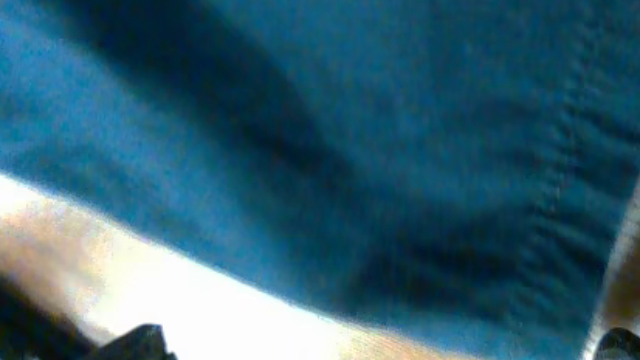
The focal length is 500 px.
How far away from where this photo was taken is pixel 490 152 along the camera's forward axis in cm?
8.4

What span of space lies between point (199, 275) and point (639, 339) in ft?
0.424

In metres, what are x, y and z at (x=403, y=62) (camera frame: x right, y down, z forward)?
(0.015, -0.020, 0.085)

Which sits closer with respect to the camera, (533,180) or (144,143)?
(533,180)

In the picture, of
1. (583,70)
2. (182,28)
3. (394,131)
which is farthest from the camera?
(182,28)

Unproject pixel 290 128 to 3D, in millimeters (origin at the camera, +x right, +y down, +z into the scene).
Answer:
(-6, -11, 110)

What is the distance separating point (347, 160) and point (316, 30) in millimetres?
27

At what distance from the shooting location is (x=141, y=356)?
0.293 ft

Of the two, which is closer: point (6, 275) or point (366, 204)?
point (366, 204)

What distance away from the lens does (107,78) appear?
135mm

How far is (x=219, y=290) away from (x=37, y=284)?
0.154 m

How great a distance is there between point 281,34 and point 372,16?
0.022 m

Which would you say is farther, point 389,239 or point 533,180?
point 389,239

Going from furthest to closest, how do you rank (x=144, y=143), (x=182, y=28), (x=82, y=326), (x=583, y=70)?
(x=82, y=326) → (x=144, y=143) → (x=182, y=28) → (x=583, y=70)

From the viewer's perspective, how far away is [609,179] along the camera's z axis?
0.074 meters

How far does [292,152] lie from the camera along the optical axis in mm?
113

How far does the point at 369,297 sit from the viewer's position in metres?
0.118

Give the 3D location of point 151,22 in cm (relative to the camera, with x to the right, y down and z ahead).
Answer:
(-3.8, -3.6, 11.9)

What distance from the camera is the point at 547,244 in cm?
8.5

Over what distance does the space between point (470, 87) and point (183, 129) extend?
0.074m

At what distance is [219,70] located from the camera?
0.374 ft

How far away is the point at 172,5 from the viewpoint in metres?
0.113

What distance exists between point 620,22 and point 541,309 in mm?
54
